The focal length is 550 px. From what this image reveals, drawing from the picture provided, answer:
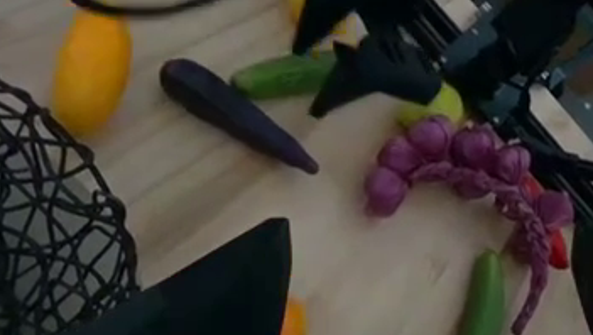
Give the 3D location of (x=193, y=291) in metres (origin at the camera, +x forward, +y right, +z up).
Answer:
(0.077, -0.013, -0.016)

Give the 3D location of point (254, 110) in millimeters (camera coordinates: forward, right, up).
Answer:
(532, -38, 54)

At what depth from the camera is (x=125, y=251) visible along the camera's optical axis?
1.149 ft

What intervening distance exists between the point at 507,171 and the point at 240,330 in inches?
22.83

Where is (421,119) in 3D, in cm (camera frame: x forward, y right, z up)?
(57.9, 13.6, 5.2)

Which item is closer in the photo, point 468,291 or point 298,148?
point 298,148

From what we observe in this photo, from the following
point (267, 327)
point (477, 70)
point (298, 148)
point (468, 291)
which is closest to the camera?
point (267, 327)

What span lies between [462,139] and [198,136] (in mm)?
277

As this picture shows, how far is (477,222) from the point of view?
0.646 metres

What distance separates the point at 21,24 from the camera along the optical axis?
0.494 metres

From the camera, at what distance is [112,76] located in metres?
0.457

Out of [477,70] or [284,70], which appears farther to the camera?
[477,70]

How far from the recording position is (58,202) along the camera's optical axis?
383mm

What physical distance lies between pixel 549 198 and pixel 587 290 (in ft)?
1.899

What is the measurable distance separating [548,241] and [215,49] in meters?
0.432

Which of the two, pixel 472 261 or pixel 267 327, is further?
pixel 472 261

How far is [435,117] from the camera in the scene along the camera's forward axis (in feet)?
1.876

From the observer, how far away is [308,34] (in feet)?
1.431

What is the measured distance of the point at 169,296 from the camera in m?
0.075

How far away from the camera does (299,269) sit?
513mm

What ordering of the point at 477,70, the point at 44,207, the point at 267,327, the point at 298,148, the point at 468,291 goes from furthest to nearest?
1. the point at 477,70
2. the point at 468,291
3. the point at 298,148
4. the point at 44,207
5. the point at 267,327

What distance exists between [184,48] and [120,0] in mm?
71

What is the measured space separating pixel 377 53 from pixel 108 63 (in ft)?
0.739
